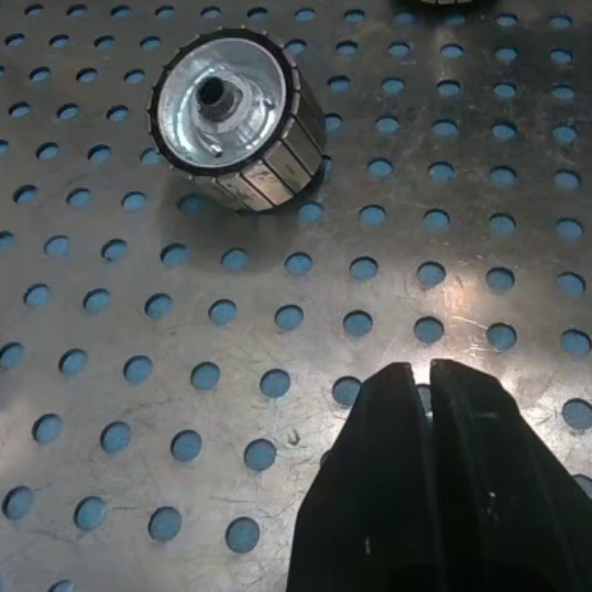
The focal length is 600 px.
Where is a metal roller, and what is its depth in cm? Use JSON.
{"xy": [236, 113], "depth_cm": 13.2}
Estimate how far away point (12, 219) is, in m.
0.156
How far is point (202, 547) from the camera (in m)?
0.113
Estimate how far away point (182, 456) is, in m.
0.122
